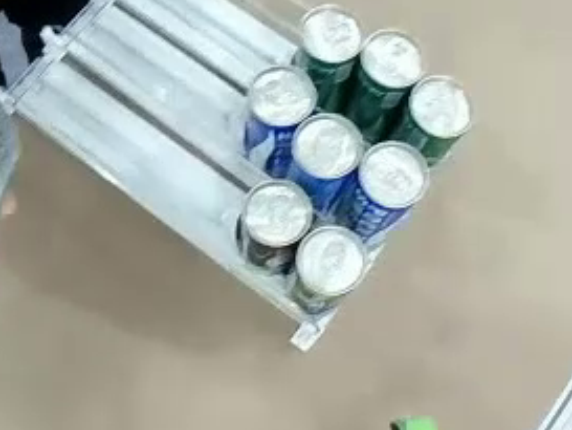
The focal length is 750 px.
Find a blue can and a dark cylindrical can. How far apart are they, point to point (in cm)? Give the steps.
Blue can: at (388, 185), depth ≈ 53.8 cm
Dark cylindrical can: at (327, 34), depth ≈ 57.7 cm
Gap across the image ≈ 12.5 cm
Depth gap = 57.7 - 53.8 = 3.9 cm
Straight-line distance = √(gap across the image² + depth gap²) = √(12.5² + 3.9²) = 13.1 cm
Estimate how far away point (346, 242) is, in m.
0.55
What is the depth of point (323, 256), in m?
0.54
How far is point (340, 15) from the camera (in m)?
0.58
